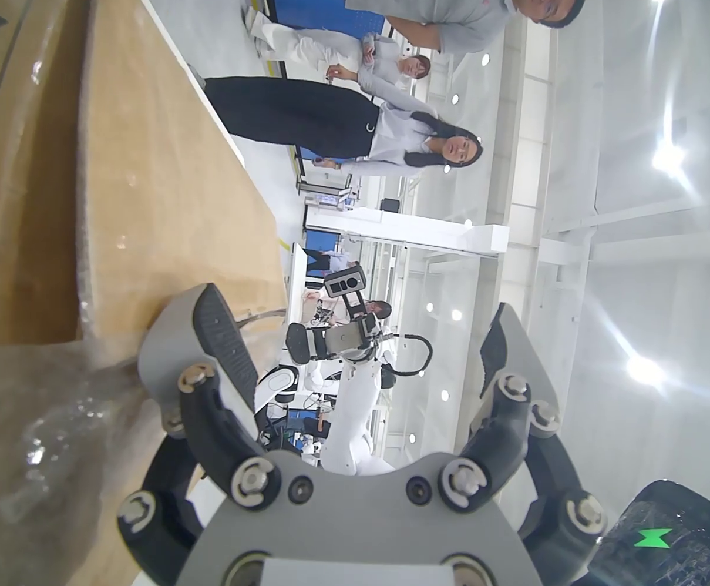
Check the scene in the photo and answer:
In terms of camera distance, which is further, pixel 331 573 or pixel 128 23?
pixel 128 23

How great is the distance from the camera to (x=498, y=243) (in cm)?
474.7

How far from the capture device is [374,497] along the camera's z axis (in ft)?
0.179

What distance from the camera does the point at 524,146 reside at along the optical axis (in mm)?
4427

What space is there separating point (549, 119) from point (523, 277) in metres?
2.664

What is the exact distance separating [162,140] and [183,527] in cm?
12.2

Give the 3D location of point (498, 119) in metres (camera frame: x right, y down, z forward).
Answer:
(2.578, -3.124, 4.847)

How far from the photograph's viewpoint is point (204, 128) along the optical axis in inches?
5.41

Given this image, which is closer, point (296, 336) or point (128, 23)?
point (128, 23)

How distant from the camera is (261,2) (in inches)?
82.81

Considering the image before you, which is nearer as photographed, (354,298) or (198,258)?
(198,258)

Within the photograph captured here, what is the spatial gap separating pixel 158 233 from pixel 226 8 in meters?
2.411

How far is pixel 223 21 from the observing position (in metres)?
1.610

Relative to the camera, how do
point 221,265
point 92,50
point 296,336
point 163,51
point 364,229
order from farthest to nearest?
point 364,229
point 296,336
point 221,265
point 163,51
point 92,50

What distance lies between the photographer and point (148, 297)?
0.294 ft

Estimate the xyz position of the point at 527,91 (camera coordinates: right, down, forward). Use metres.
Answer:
(2.801, -3.282, 4.293)

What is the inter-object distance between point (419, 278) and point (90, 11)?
265.87 inches

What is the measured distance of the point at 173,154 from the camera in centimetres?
10.8

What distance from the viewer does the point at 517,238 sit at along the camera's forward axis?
15.132 feet

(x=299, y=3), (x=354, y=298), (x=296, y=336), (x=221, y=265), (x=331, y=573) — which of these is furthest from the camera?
(x=299, y=3)

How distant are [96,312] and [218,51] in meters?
2.285

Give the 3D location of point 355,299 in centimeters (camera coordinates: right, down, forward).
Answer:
(0.2, 1.1, 48.5)

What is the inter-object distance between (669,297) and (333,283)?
4466mm
